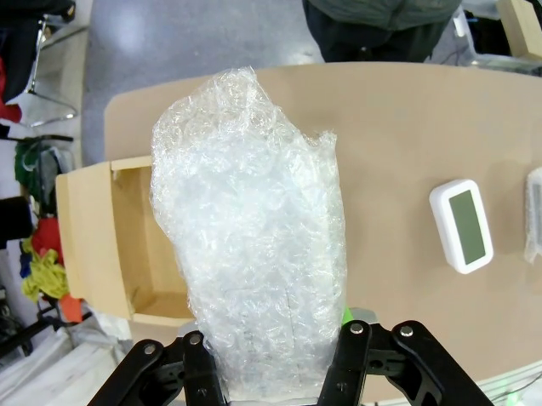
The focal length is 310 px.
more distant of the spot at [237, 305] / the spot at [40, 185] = The spot at [40, 185]
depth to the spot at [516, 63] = 104.5 centimeters
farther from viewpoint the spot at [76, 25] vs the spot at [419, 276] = The spot at [76, 25]
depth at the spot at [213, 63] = 135.0 centimeters
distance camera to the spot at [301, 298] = 9.7 centimeters
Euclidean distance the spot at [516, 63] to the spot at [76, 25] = 247.3 centimeters
